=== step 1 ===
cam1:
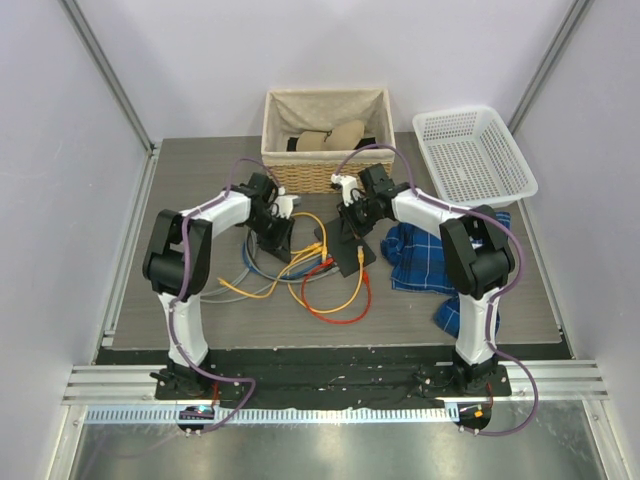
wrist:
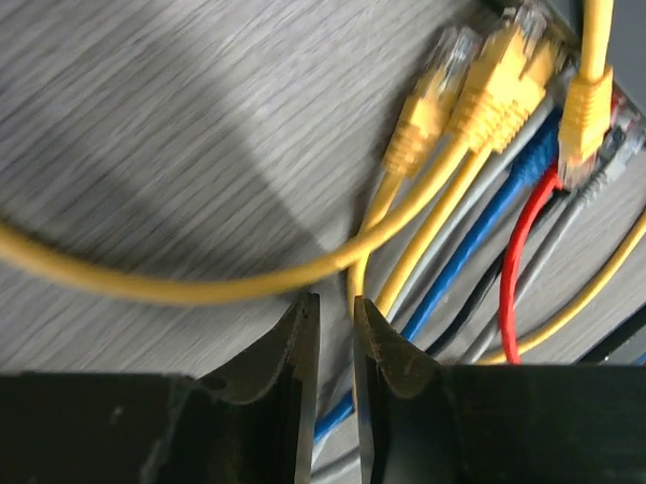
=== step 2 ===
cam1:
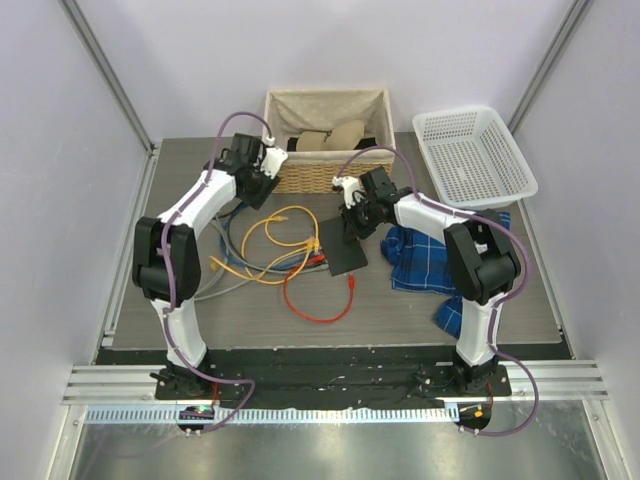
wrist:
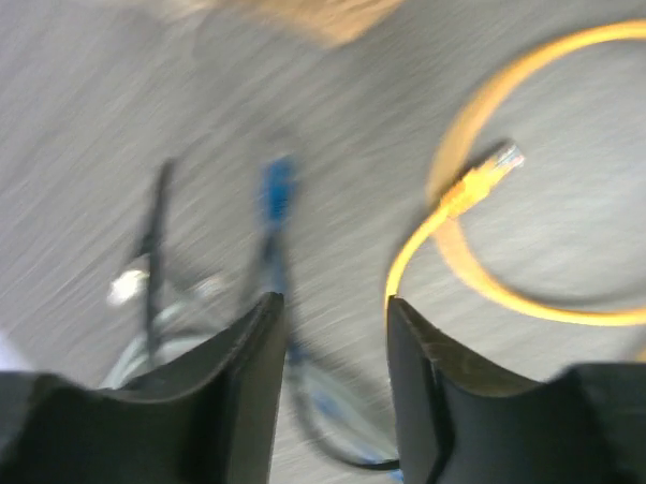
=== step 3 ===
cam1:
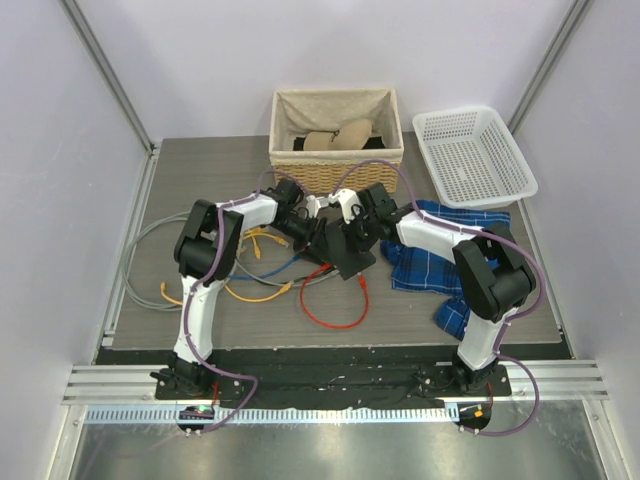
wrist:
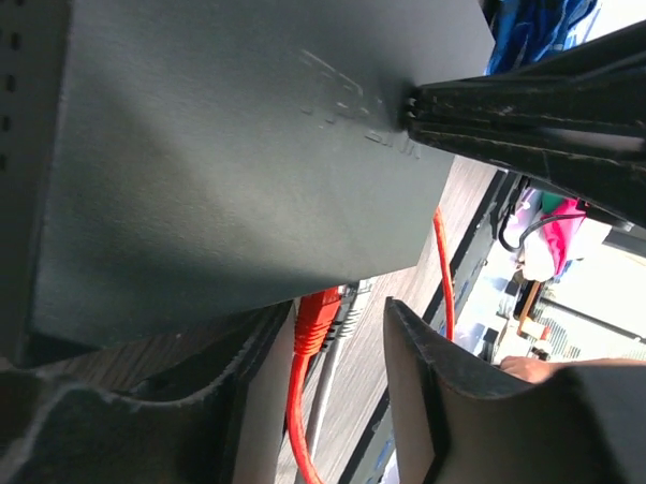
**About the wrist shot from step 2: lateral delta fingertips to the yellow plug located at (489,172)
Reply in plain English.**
Maybe 75 mm right.

